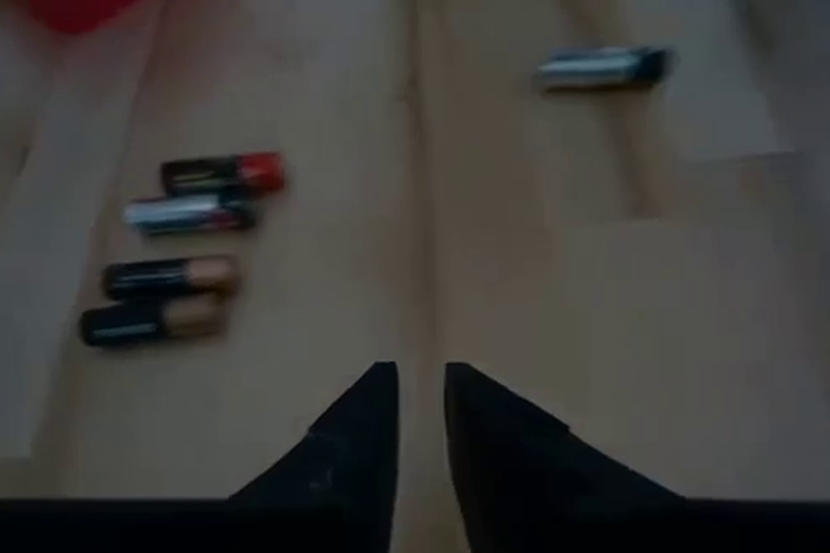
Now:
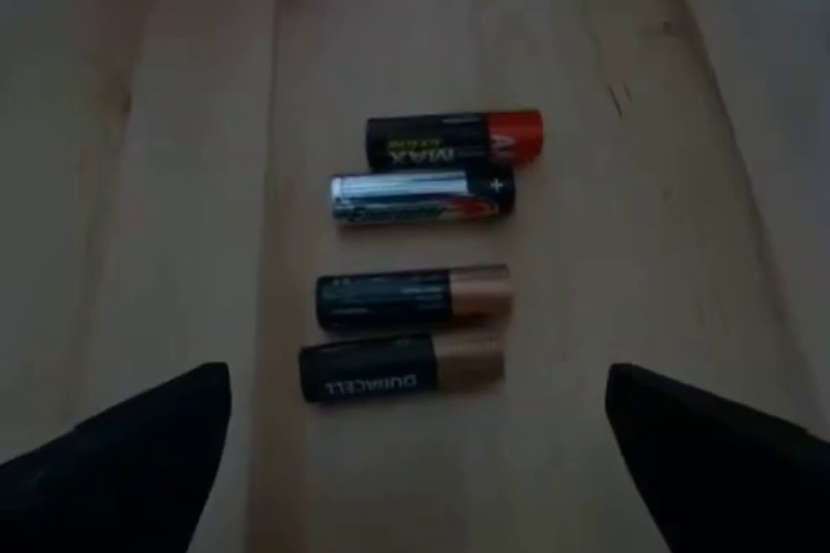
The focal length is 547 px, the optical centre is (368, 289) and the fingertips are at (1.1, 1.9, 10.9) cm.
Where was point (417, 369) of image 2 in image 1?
[155, 322]
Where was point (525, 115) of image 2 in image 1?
[266, 156]
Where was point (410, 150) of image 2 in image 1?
[189, 181]
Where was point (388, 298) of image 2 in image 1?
[147, 278]
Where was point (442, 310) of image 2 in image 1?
[182, 285]
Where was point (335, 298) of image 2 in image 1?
[114, 277]
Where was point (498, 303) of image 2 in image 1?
[221, 281]
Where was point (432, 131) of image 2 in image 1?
[205, 169]
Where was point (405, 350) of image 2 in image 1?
[150, 309]
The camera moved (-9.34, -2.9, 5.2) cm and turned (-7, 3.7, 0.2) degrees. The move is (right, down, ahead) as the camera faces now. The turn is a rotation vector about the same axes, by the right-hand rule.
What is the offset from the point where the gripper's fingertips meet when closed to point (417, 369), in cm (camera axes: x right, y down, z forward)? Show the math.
Match in image 1: (155, 322)
Lens distortion: small
With the camera's turn undone = (155, 322) rotated by (7, -3.7, -0.2) degrees = (113, 256)
Shift in x = 113 − 417 = -304 px
Pixels from centre = 113 − 368 = -255 px
Depth = (focal length × move right − pixels from centre × move ahead) ÷ shift = (547 × (-9.34) − (-255) × 5.2) ÷ (-304) = (-5108.98 − (-1326)) ÷ (-304) = -3782.98 ÷ (-304) = 12.4 cm
Right of the camera = (x − centre x) × depth ÷ focal length = (417 − 368) × 12.4 ÷ 547 = 1.1 cm
Down from the camera = (y − centre y) × depth ÷ focal length = (369 − 289) × 12.4 ÷ 547 = 1.8 cm
From the fingertips = (right, down, depth) − fingertips = (1.1, 1.8, 12.4) − (1.1, 1.9, 10.9) = (0.0, -0.1, 1.5) cm
Is that point where the fingertips would close? maybe
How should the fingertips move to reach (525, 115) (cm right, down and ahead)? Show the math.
Match in image 1: (266, 156)
Lens distortion: small
With the camera's turn undone = (266, 156) rotated by (7, -3.7, -0.2) degrees = (224, 81)
Shift in x = 224 − 525 = -301 px
Pixels from centre = 224 − 368 = -144 px
Depth = (focal length × move right − pixels from centre × move ahead) ÷ shift = (547 × (-9.34) − (-144) × 5.2) ÷ (-301) = (-5108.98 − (-748.8)) ÷ (-301) = -4360.18 ÷ (-301) = 14.5 cm
Right of the camera = (x − centre x) × depth ÷ focal length = (525 − 368) × 14.5 ÷ 547 = 4.2 cm
Down from the camera = (y − centre y) × depth ÷ focal length = (115 − 289) × 14.5 ÷ 547 = -4.6 cm
From the fingertips = (right, down, depth) − fingertips = (4.2, -4.6, 14.5) − (1.1, 1.9, 10.9) = (3.1, -6.5, 3.6) cm
Is that point where the fingertips would close? no
